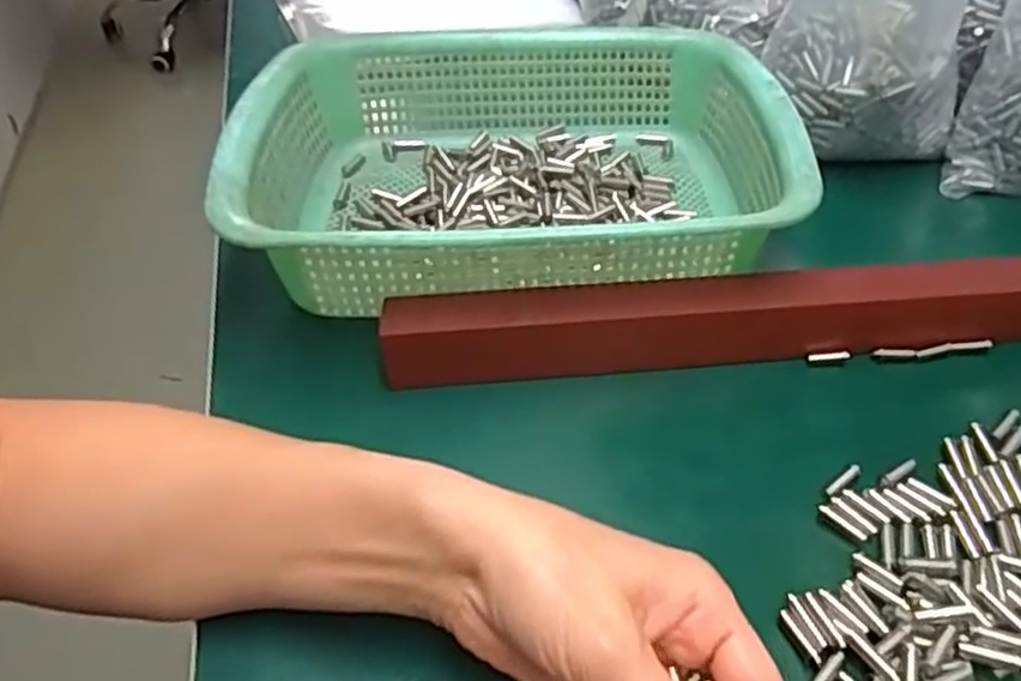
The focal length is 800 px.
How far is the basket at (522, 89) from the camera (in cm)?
47.0
